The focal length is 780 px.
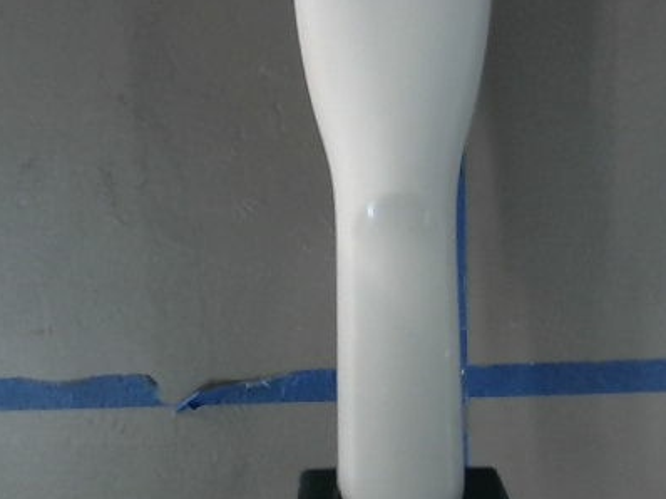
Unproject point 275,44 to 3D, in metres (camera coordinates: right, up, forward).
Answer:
(-0.015, 0.053, 0.202)

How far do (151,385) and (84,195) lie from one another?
57mm

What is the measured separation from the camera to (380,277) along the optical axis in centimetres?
15.0

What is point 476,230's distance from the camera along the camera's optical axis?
8.26 inches

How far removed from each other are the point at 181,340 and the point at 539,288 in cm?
10.0

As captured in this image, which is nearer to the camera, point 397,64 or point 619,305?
point 397,64

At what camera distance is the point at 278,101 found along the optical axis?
20.5cm

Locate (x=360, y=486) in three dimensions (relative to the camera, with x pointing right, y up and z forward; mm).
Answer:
(5, -45, 149)

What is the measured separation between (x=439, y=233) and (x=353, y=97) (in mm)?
32

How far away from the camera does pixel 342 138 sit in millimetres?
156

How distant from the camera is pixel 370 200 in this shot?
0.501 ft

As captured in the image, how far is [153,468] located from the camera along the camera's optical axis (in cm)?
22.7

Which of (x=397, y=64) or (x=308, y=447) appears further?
(x=308, y=447)

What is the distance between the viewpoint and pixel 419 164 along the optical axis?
0.153 metres

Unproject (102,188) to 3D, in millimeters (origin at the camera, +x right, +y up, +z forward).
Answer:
(-62, 17, 211)

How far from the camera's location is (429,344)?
0.149m

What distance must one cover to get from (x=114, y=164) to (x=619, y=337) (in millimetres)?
146

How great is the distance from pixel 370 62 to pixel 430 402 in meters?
0.067

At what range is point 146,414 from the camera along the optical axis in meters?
0.223

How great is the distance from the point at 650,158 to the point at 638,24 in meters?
0.035

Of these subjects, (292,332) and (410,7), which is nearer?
(410,7)
